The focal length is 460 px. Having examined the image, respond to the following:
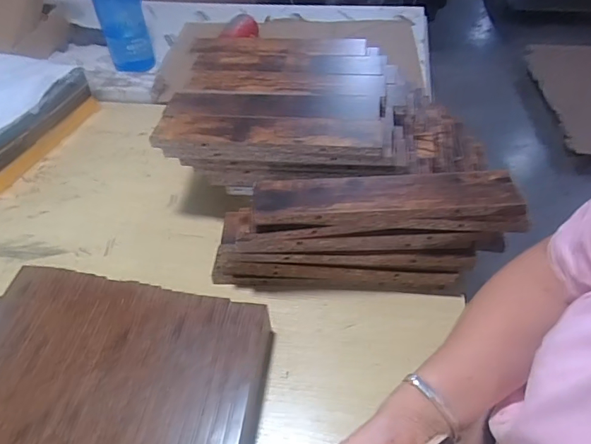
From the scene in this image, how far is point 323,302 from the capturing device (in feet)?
2.069

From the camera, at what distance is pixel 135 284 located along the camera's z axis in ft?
1.938

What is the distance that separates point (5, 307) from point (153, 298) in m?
0.179

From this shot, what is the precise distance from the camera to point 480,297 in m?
0.399

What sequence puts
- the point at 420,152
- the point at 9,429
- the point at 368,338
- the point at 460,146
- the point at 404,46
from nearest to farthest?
the point at 9,429 < the point at 368,338 < the point at 420,152 < the point at 460,146 < the point at 404,46

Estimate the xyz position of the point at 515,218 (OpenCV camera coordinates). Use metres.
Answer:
(0.254, -0.004, 0.528)

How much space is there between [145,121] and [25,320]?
554mm

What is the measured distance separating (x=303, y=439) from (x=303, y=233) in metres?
0.233

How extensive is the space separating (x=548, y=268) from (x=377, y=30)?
1.051m

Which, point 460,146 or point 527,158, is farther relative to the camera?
point 527,158

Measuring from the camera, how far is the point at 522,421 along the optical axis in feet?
0.957

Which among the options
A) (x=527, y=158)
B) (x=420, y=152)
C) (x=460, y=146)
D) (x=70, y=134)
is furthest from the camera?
(x=527, y=158)

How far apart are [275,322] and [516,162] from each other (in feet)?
6.935

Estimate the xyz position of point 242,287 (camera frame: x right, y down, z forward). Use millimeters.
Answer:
(-75, 93, 652)

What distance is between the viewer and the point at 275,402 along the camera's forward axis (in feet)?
1.726

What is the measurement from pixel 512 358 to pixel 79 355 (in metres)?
0.449

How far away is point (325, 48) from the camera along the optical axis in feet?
2.575

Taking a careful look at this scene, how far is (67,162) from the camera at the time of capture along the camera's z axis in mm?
892

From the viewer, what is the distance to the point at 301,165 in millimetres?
625

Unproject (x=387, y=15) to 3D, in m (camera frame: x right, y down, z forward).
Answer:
(0.283, -0.630, 1.402)

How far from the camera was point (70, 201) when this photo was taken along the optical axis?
0.818 m

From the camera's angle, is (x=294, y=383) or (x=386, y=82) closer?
(x=294, y=383)

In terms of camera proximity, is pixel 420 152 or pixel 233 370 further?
pixel 420 152
